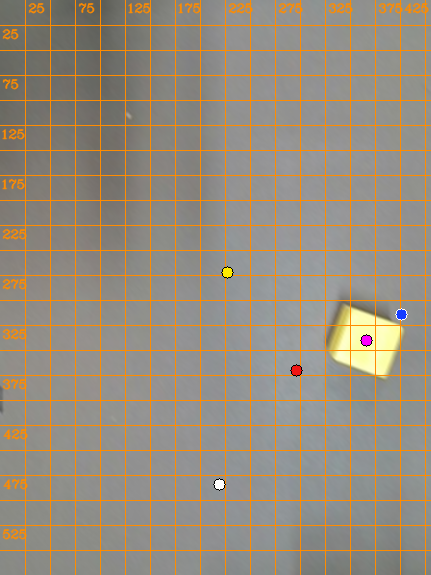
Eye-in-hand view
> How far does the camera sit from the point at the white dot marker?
58.0 centimetres
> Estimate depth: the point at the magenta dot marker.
51.6 centimetres
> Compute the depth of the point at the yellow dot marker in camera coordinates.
57.3 centimetres
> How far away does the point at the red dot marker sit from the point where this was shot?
57.1 centimetres
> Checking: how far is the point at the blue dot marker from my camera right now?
56.1 centimetres
